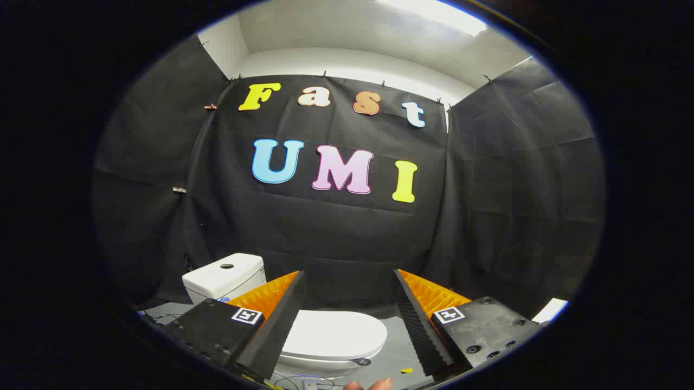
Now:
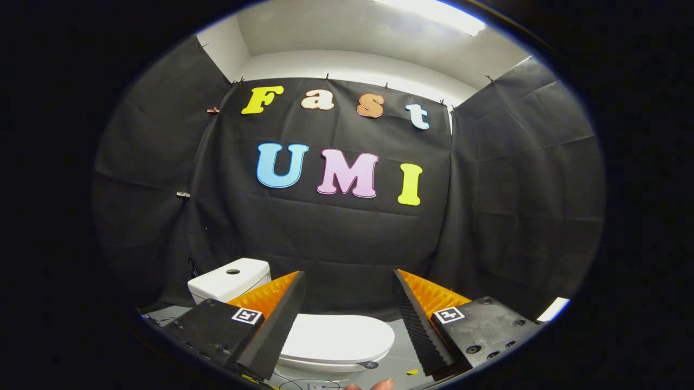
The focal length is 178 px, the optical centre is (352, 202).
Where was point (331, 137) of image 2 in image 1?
[327, 133]
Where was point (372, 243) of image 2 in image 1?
[366, 239]
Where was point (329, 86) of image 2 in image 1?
[326, 84]
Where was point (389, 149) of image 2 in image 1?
[384, 146]
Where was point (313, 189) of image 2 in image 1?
[307, 185]
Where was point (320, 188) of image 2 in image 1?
[314, 184]
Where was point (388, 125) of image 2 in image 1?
[384, 123]
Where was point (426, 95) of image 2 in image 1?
[423, 93]
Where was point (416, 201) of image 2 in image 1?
[411, 198]
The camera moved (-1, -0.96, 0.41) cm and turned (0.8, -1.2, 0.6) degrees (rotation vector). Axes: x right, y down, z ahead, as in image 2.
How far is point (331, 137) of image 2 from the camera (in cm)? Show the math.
Same point in image 1: (327, 133)
Lens distortion: too large to triangulate
Estimated depth ≈ 102.9 cm
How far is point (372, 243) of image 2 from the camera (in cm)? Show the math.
Same point in image 1: (366, 239)
Lens distortion: too large to triangulate
Estimated depth ≈ 98.3 cm
